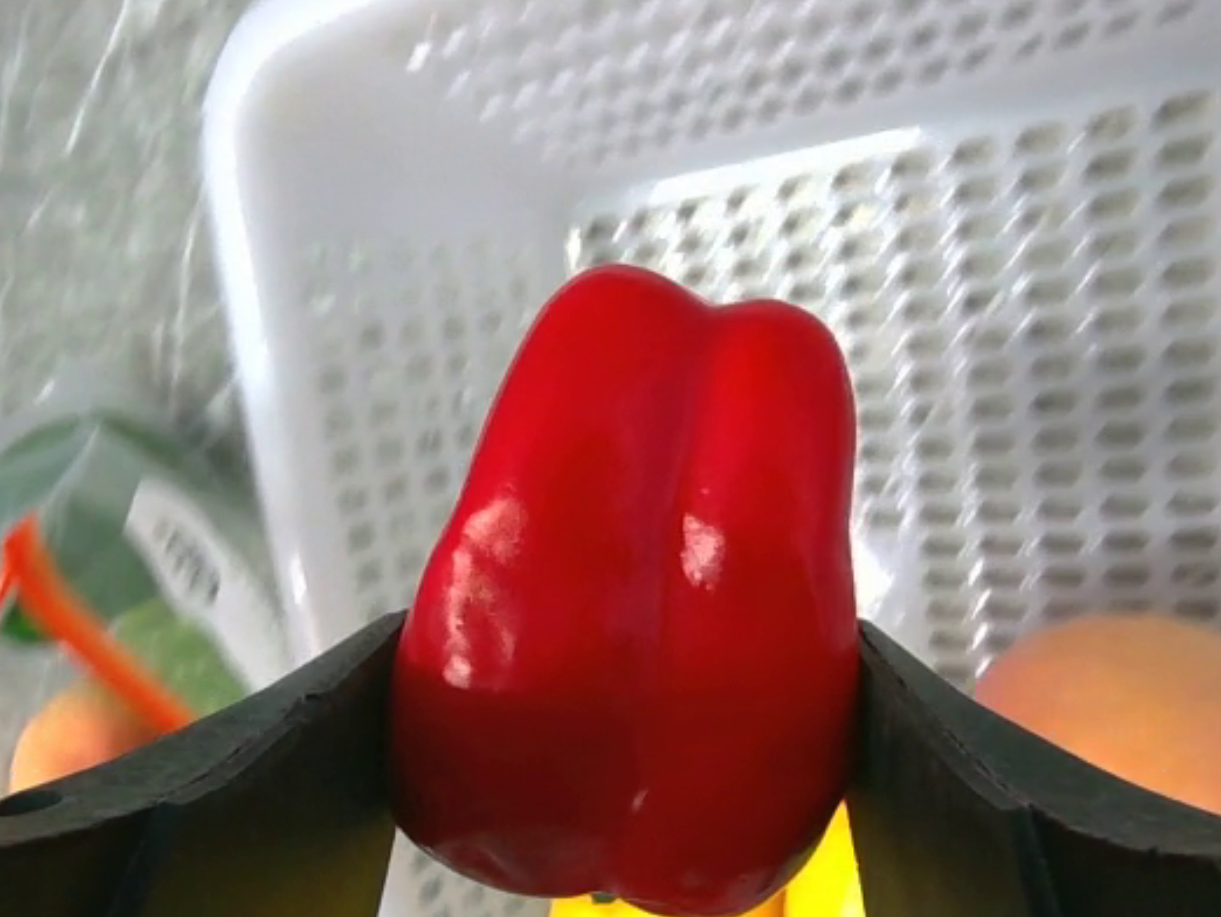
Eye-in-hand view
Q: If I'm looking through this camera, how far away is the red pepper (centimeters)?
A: 11.2
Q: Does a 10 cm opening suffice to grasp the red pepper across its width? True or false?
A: true
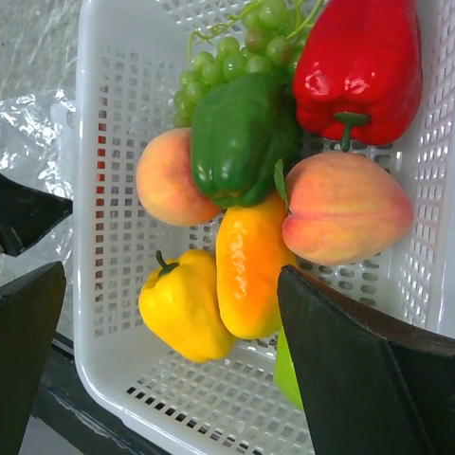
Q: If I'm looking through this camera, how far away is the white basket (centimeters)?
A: 28.3
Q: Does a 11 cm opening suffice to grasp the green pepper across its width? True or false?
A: true
